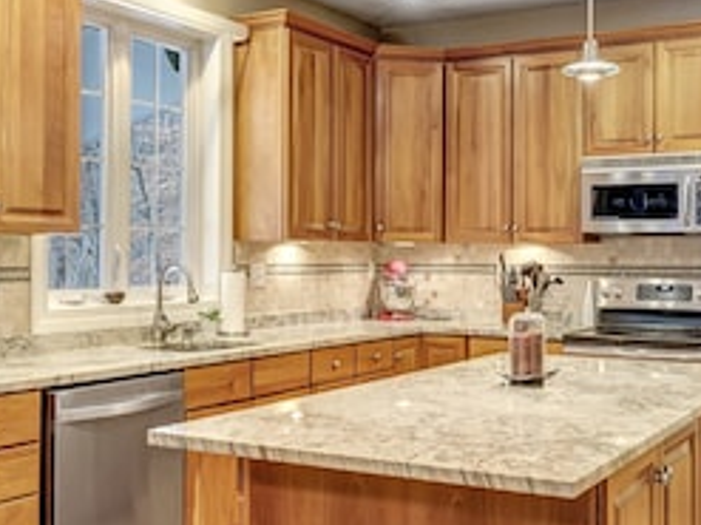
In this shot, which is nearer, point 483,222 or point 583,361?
point 583,361

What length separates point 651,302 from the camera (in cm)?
538

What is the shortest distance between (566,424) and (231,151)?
10.4 ft

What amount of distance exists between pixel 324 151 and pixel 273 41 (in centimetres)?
65

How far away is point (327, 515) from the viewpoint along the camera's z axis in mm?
2270

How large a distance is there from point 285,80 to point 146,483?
2.25m

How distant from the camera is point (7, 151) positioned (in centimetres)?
352

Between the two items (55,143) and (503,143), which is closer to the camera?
(55,143)

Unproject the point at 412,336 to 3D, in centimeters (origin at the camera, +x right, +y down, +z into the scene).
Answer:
(34, 40, 537)

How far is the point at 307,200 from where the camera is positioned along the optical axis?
206 inches

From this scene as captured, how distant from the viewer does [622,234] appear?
17.4 ft

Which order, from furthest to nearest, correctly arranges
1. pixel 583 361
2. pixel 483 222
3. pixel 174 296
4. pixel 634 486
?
pixel 483 222 > pixel 174 296 > pixel 583 361 > pixel 634 486

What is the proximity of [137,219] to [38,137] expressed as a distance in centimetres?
108

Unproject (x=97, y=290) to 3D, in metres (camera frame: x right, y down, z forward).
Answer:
(-1.10, 0.13, 4.42)

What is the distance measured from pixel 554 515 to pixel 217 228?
328 centimetres

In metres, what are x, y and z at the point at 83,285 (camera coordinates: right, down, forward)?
(-1.15, 0.10, 4.36)

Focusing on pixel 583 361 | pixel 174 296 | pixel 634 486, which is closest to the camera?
pixel 634 486

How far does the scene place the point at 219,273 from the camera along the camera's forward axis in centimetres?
500

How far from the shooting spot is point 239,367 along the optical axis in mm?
4106

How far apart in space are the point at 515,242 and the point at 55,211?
2.79 m

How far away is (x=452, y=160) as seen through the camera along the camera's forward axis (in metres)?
5.76

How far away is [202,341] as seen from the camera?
14.6 ft

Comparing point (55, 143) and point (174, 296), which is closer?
point (55, 143)
